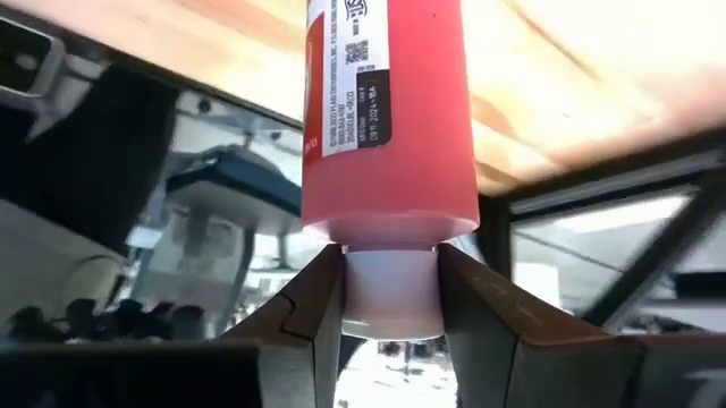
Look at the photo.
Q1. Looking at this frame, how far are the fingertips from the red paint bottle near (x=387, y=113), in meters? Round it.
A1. approx. 0.04 m

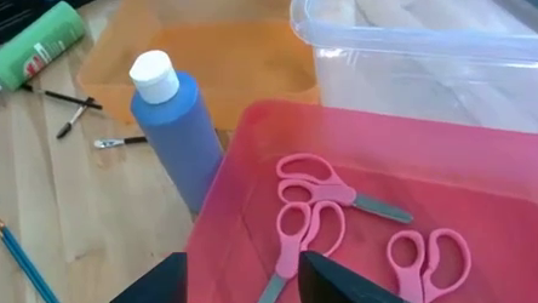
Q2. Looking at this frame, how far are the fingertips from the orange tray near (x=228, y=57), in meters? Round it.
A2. approx. 0.42 m

